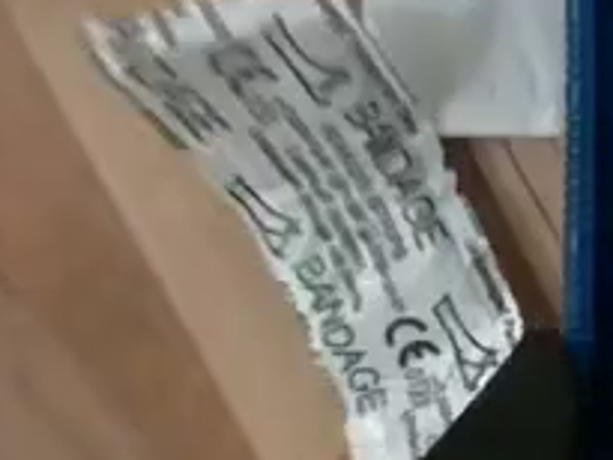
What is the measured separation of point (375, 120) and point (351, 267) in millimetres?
19

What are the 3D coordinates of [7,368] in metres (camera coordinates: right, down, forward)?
(-0.039, 0.019, 0.141)

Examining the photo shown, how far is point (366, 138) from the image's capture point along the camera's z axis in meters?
0.12

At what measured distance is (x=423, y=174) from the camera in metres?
0.12

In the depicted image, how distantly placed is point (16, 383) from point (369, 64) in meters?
0.06

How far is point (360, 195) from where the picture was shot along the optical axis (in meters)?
0.12

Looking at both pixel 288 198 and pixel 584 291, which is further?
pixel 288 198

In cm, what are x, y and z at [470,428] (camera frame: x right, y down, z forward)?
(1.4, 1.7, 8.0)

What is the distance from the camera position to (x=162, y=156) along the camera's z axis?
13.3 cm

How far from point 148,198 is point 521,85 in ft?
0.17

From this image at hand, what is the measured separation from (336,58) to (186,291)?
0.04 metres

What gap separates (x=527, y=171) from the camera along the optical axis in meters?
0.12

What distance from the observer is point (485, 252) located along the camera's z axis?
124 millimetres

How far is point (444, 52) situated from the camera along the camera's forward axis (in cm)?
12.2

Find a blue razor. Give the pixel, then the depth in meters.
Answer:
(608, 73), 0.085 meters

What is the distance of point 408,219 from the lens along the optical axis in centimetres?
12.4
